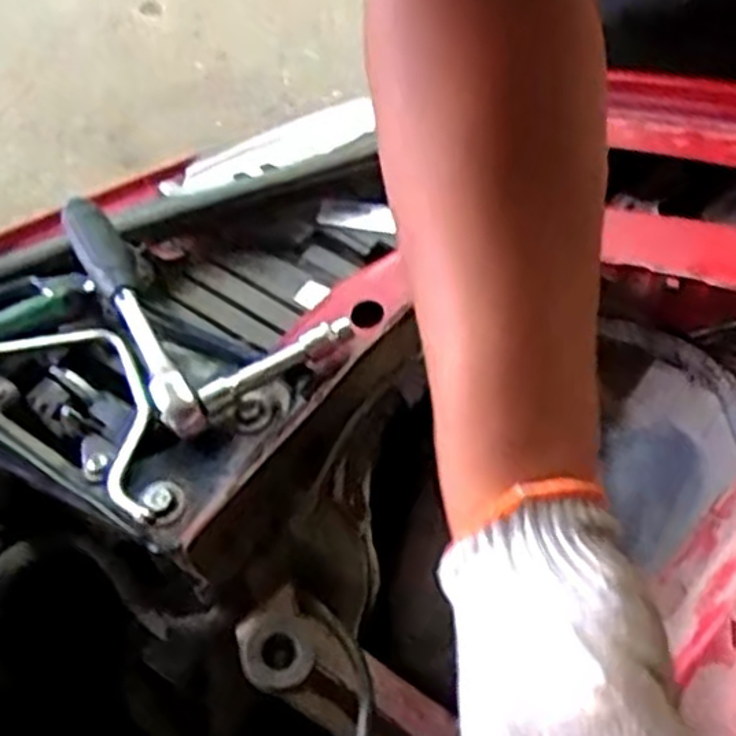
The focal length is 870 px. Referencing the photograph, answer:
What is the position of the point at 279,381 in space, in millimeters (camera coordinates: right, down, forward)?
(-47, 10, 500)

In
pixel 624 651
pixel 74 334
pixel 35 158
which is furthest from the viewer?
pixel 35 158

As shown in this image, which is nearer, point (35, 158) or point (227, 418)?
point (227, 418)

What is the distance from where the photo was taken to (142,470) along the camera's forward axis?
491 millimetres

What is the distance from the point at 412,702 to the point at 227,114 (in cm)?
121.8

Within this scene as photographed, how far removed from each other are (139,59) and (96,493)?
1291 millimetres

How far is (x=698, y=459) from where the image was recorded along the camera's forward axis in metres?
0.477

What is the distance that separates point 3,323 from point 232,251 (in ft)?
0.498

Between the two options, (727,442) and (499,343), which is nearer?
(499,343)

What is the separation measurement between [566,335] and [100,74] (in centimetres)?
144.5

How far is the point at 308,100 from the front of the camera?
164.0cm

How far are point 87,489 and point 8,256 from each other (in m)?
0.208

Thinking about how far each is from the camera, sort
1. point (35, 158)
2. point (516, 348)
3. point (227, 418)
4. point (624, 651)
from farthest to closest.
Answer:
point (35, 158) > point (227, 418) > point (516, 348) > point (624, 651)

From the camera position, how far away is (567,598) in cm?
25.1

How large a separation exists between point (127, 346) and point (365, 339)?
148mm

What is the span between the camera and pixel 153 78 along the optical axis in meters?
1.613

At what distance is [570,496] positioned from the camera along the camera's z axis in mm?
286

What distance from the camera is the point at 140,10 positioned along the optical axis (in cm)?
166.1

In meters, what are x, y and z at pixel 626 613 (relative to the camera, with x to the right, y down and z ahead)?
(0.078, 0.073, 0.247)

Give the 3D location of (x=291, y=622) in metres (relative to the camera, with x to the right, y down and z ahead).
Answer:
(-0.042, 0.143, 0.476)

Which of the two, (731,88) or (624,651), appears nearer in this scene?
(624,651)

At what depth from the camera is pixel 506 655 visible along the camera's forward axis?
25.8cm

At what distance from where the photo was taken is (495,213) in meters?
0.326
